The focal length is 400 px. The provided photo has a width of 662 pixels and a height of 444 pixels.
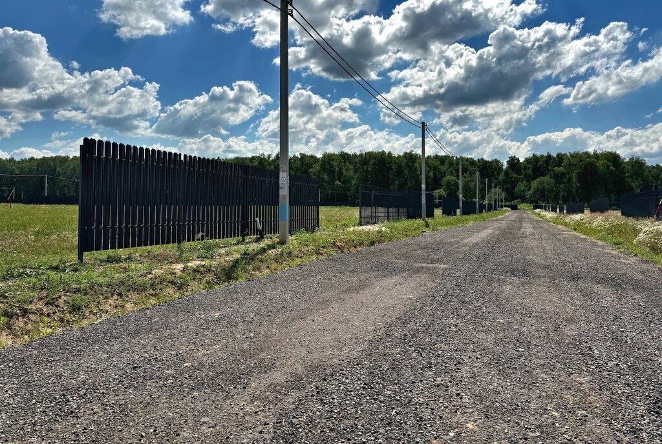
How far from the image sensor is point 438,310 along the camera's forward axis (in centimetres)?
516

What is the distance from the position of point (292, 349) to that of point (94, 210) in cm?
652

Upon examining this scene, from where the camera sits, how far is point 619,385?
3039 mm

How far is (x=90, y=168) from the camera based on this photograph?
8.12 metres

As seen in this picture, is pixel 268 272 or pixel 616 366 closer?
pixel 616 366

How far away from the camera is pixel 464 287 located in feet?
21.5

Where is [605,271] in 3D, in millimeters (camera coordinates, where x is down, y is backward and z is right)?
(1053, -8453, 5841)

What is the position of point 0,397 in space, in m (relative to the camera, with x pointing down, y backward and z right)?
(1.28, -2.89, -2.41)

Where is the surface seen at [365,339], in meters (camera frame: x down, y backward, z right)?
(1.21, -4.07, 0.35)

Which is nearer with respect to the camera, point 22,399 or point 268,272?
point 22,399

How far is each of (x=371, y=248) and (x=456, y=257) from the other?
3.18m

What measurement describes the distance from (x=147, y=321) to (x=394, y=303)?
3189mm

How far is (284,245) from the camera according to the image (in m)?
11.5

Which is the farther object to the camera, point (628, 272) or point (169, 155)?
point (169, 155)

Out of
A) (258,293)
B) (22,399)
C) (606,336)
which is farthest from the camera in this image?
(258,293)

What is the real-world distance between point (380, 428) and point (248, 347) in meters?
1.81

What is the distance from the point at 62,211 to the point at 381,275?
34820 millimetres

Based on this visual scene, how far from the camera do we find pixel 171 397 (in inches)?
113

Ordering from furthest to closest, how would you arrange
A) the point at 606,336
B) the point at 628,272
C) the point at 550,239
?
the point at 550,239 > the point at 628,272 > the point at 606,336

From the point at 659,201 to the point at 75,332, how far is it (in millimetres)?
28381

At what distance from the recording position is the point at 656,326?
180 inches

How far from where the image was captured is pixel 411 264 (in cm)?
913

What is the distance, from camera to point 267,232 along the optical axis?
14203mm
